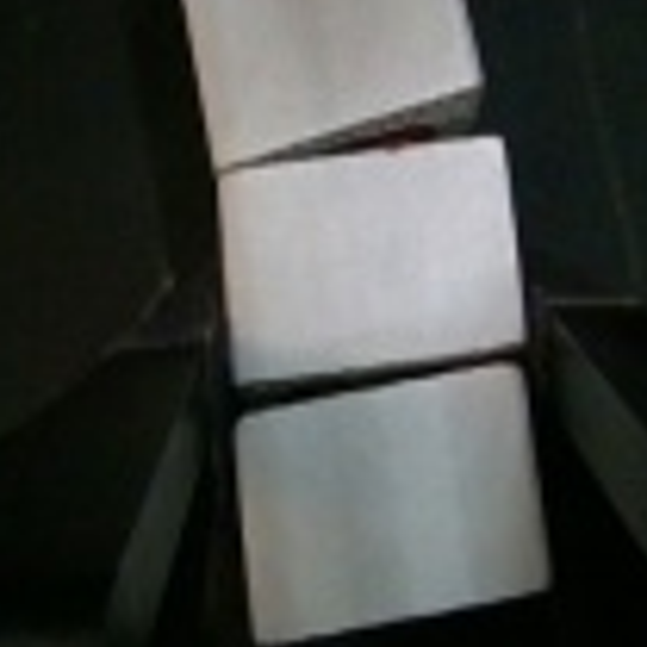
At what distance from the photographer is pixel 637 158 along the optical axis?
0.518ft

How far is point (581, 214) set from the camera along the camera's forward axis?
15.6 cm

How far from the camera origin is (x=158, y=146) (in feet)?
0.52

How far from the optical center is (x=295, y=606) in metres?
0.12

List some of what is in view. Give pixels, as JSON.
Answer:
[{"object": "sushi roll", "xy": [351, 177]}]

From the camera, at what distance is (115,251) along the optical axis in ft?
0.51

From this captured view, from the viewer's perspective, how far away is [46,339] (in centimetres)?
15.4

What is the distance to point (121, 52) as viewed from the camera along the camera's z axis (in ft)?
0.53

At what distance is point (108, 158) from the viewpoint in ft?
0.52
